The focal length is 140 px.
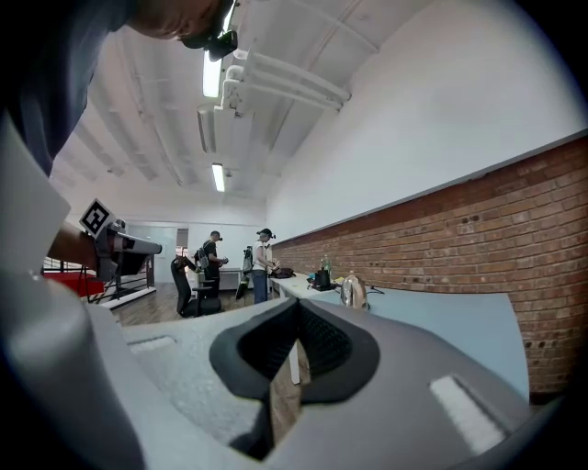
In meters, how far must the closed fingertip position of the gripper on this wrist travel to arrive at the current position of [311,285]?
1.261

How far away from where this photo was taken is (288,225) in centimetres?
255.8

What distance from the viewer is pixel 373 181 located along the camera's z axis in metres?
0.979

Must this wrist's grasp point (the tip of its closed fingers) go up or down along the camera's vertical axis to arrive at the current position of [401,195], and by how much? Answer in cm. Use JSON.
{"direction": "up", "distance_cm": 29.7}

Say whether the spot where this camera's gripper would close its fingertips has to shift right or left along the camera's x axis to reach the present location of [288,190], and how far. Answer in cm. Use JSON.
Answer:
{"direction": "left", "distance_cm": 15.4}

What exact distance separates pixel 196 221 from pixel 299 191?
3144 millimetres

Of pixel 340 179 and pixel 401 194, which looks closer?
pixel 401 194

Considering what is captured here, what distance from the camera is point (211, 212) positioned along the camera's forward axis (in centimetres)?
356.7

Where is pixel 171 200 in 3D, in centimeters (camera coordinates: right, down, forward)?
(-363.4, -90.5, 314.2)

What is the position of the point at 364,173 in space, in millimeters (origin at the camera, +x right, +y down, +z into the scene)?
(562, -497, 1054)

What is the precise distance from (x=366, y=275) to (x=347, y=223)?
0.557 metres

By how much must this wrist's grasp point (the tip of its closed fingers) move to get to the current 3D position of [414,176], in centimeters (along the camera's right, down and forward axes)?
(74.1, -40.0, 57.7)

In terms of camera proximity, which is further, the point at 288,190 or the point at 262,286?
the point at 288,190

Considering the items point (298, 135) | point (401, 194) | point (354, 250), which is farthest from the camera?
point (298, 135)

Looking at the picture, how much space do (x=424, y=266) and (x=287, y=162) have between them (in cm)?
276.6

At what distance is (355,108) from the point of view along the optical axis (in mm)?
1061

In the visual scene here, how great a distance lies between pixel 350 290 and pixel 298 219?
63.86 inches

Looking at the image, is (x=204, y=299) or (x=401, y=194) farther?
(x=204, y=299)

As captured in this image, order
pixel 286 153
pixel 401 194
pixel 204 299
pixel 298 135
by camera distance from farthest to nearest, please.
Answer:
1. pixel 286 153
2. pixel 298 135
3. pixel 204 299
4. pixel 401 194

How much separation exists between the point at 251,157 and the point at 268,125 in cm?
82.1

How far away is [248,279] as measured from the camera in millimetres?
1972

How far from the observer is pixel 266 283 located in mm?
1986

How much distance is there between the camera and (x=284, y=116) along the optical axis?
1680mm

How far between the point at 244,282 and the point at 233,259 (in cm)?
196.6

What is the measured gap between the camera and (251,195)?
3.932 meters

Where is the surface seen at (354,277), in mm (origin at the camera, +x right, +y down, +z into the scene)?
(291, 235, 666)

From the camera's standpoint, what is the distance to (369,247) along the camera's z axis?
115.1 cm
